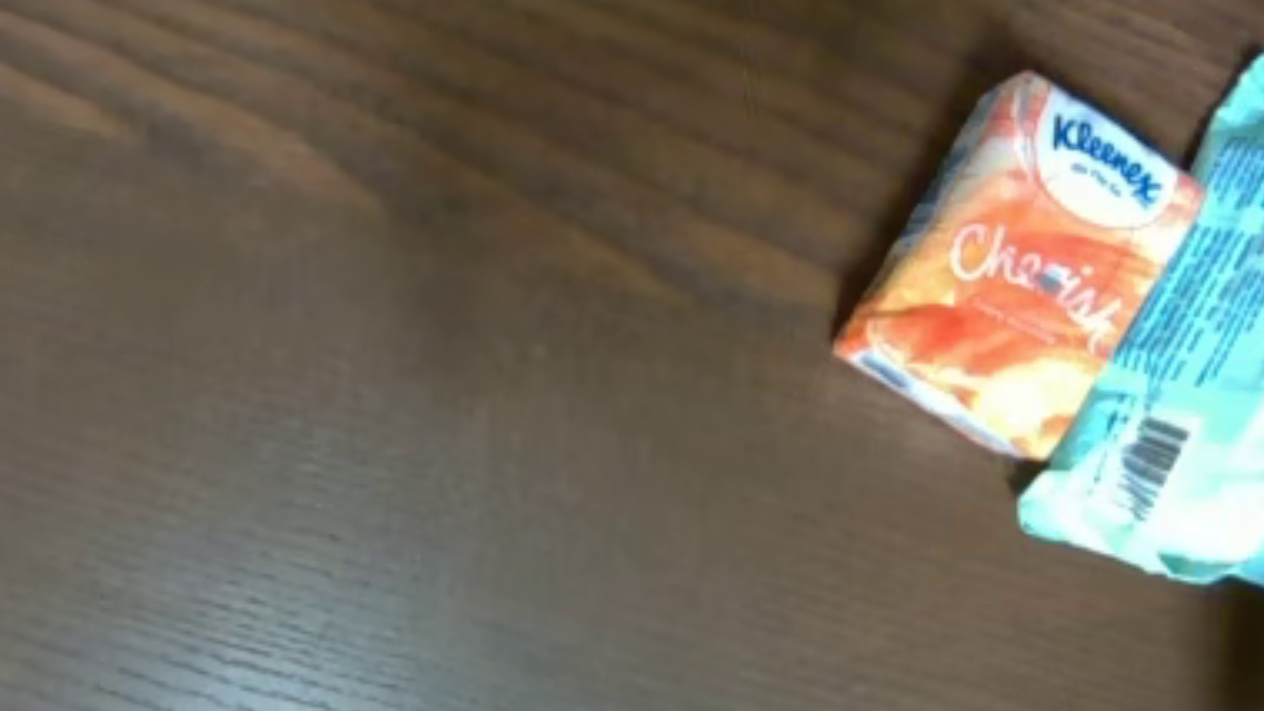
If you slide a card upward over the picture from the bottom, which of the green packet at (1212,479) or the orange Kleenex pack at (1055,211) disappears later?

the orange Kleenex pack

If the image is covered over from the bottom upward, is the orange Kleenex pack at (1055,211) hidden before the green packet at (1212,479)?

no

